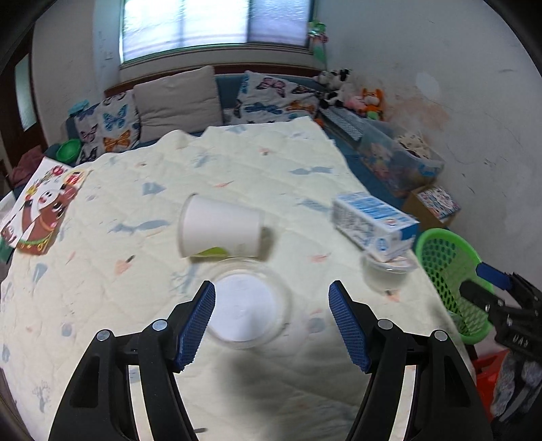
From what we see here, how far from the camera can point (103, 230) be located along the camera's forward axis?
250 millimetres

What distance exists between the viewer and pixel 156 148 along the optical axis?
0.414 m

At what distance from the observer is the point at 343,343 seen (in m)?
0.179

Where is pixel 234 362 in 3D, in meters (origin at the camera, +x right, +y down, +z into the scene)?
(-0.033, 0.121, 0.163)

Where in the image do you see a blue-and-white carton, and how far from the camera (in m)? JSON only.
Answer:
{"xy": [374, 224], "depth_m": 0.210}

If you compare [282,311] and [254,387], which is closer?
[254,387]

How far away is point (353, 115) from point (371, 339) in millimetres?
1426

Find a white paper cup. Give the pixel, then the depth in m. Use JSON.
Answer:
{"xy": [220, 231], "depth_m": 0.199}

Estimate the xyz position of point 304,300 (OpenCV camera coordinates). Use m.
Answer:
(0.036, 0.074, 0.211)

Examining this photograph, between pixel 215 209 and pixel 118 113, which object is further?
pixel 118 113

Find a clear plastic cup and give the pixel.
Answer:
(386,275)

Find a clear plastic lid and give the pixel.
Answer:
(249, 307)

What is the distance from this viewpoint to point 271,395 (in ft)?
0.469

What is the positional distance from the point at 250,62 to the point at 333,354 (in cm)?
230.7

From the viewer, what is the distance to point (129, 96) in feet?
3.228

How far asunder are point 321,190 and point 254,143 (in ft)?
0.638

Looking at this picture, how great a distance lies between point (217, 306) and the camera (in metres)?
0.199

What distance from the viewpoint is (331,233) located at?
27.7cm

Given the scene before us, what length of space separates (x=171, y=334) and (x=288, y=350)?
13.9cm

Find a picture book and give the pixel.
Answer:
[42, 207]

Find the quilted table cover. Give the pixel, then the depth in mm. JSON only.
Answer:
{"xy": [102, 271], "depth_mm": 205}

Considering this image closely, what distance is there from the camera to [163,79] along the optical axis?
1.003 meters

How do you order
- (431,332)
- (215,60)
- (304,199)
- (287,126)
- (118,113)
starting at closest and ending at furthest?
(431,332) < (304,199) < (287,126) < (118,113) < (215,60)
